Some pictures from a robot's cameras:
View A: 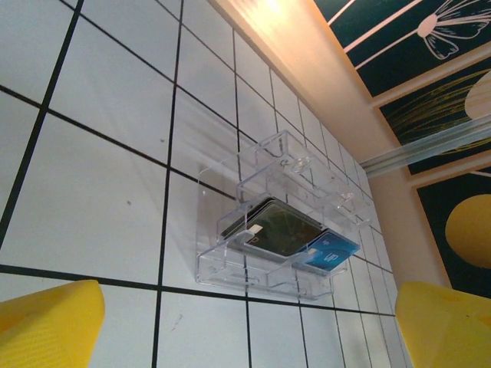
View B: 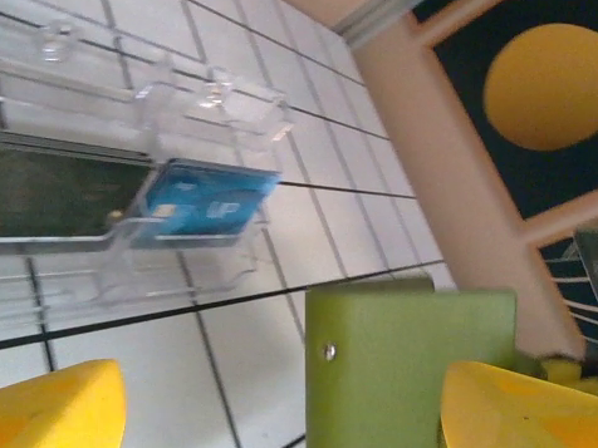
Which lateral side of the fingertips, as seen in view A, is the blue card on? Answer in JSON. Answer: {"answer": "right"}
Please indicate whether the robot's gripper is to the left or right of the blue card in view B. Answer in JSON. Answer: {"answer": "right"}
